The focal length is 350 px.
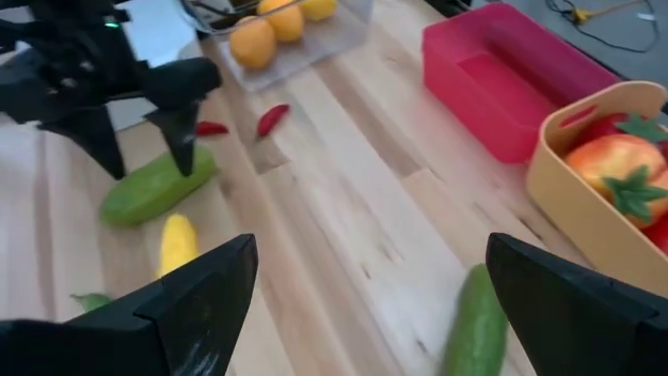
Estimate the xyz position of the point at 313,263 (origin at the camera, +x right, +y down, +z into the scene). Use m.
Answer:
(-0.020, 0.072, 0.329)

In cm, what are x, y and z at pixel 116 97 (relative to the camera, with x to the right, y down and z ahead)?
(-17.8, -7.4, 28.5)

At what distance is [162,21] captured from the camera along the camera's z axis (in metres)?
0.481

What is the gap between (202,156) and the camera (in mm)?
369

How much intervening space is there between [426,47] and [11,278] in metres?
0.503

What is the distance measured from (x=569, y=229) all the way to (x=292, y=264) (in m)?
0.259

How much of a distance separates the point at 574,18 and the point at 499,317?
220.9cm

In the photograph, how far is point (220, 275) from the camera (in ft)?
0.262

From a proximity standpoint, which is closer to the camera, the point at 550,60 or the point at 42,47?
the point at 42,47

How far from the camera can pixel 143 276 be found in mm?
336

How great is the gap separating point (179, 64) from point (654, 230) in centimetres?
39.8

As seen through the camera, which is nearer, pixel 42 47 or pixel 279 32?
pixel 42 47

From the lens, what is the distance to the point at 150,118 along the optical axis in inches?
11.15

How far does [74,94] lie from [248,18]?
323 millimetres

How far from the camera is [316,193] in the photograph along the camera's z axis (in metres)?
0.371

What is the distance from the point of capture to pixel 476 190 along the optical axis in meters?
0.358

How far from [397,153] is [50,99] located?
0.307 meters

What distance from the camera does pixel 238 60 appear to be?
0.459 metres

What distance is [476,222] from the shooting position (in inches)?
13.30

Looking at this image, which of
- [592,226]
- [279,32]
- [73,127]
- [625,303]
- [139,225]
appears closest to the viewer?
[625,303]

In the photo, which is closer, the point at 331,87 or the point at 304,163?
the point at 304,163

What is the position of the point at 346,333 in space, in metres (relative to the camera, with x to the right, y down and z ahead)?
(0.011, 0.125, 0.292)

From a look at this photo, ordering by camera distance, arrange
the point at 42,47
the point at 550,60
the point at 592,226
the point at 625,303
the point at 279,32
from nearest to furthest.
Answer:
1. the point at 625,303
2. the point at 42,47
3. the point at 592,226
4. the point at 550,60
5. the point at 279,32
